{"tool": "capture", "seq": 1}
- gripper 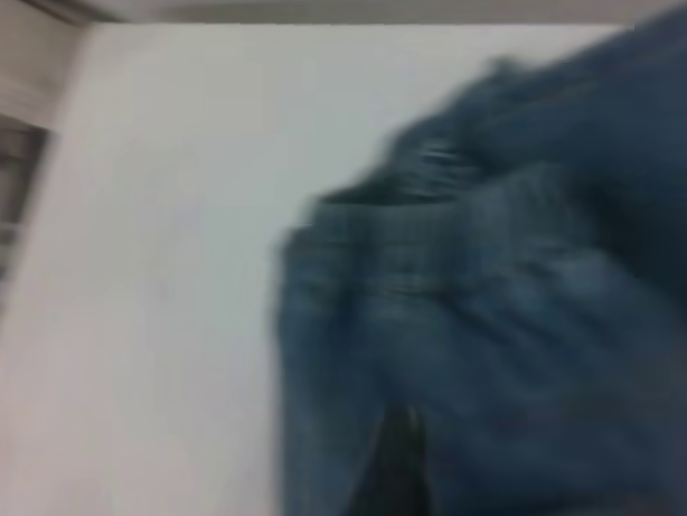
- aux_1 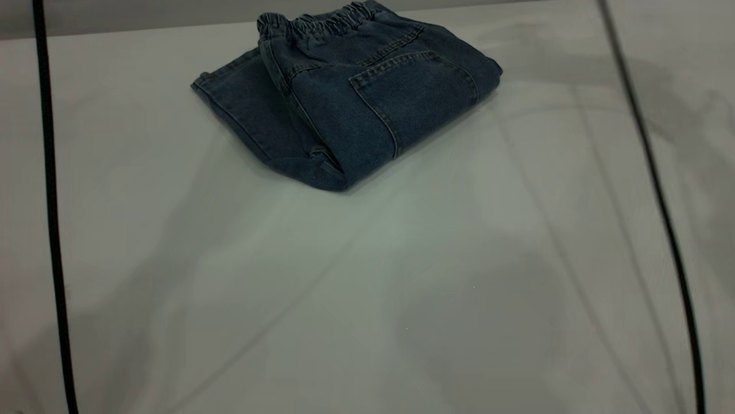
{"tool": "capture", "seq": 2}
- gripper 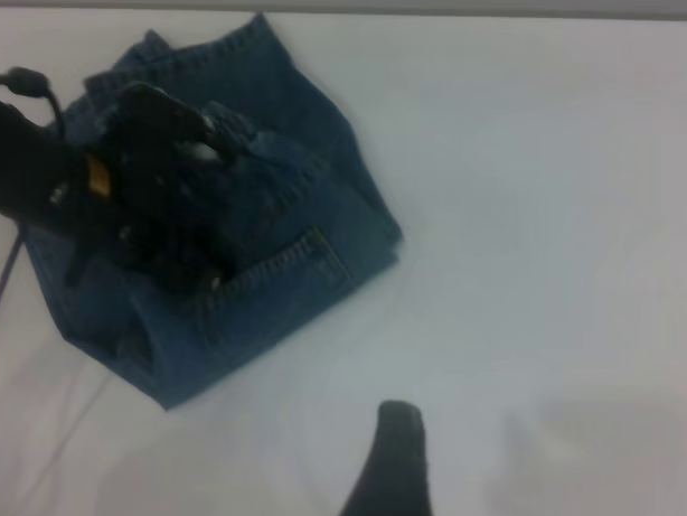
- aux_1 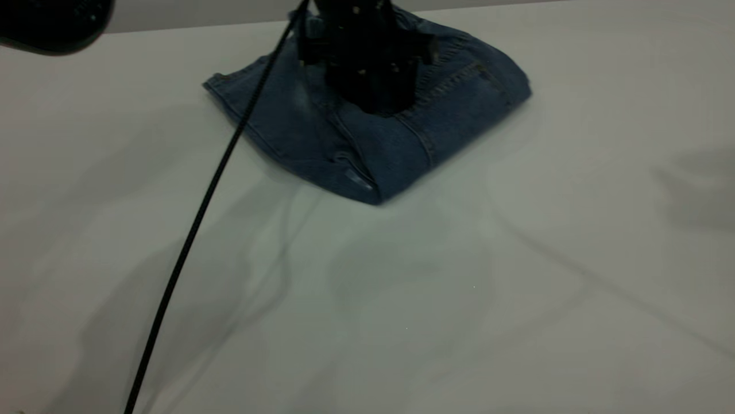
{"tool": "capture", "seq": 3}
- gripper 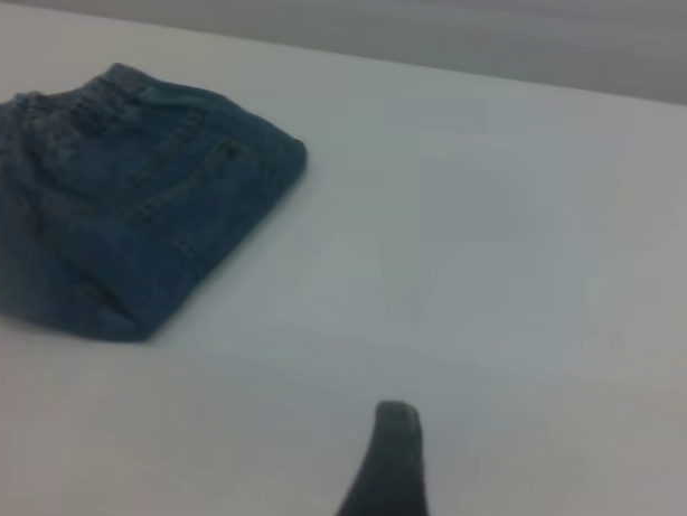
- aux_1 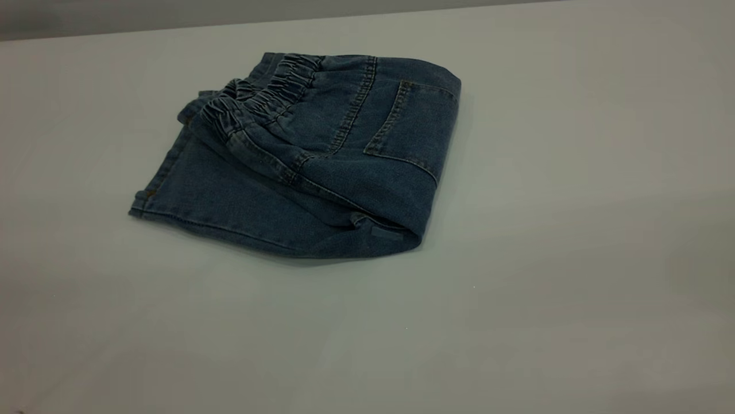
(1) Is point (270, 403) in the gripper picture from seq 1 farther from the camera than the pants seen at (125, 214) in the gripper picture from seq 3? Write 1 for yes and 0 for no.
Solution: 0
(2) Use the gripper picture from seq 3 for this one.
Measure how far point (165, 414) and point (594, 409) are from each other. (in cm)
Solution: 29.9 centimeters
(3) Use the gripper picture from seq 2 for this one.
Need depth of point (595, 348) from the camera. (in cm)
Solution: 51.5 centimeters
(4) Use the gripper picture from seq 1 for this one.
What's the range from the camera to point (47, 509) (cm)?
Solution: 63.7 centimeters
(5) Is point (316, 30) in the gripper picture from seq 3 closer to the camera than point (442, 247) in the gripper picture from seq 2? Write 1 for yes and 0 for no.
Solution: 0
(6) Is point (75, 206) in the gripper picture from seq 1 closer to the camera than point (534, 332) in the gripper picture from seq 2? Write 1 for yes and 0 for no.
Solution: 0
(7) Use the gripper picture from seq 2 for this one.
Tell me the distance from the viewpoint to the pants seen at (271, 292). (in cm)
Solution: 53.6 centimeters
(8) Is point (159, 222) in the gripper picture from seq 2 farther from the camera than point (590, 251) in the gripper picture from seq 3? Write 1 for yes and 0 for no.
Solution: 0
